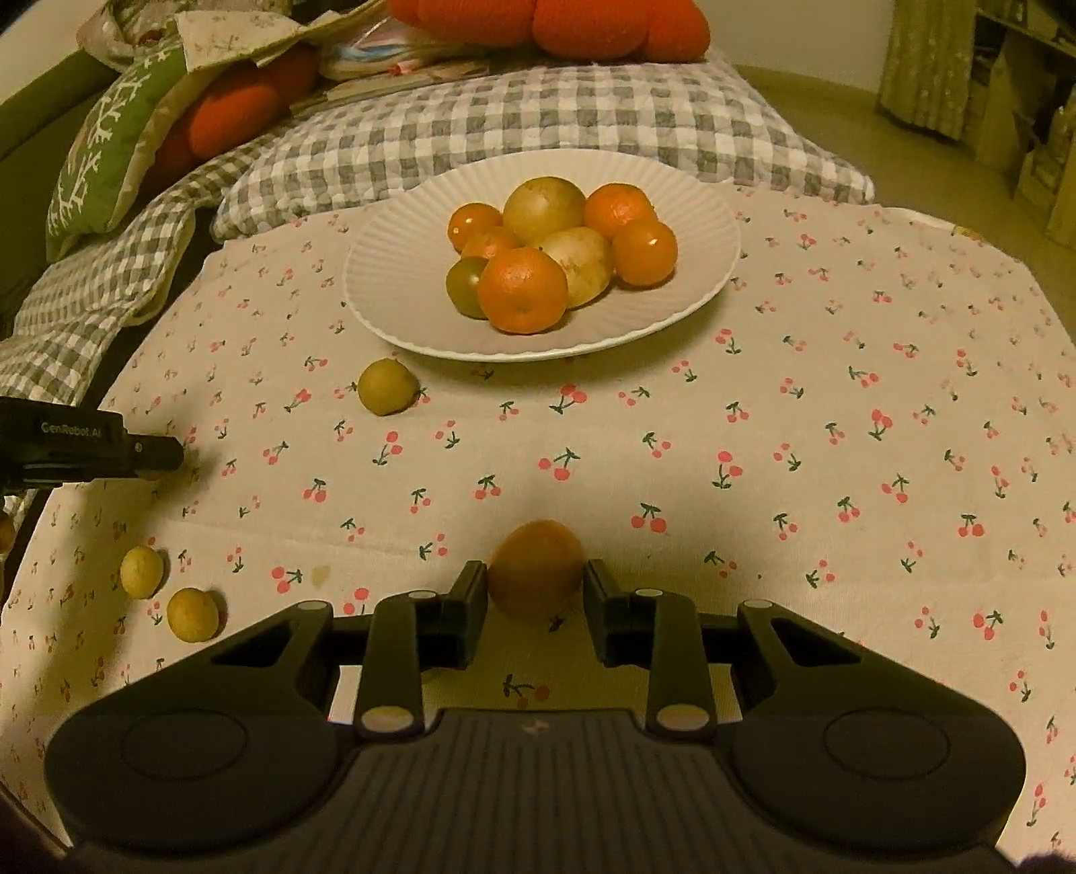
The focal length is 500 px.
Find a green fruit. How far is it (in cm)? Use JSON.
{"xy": [390, 386], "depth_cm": 23.2}
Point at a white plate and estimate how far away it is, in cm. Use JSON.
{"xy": [401, 256], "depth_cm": 26.8}
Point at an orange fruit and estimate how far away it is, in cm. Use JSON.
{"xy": [521, 286], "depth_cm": 19.8}
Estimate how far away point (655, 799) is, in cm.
4.2
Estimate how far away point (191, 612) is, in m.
0.174
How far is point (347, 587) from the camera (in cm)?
19.3
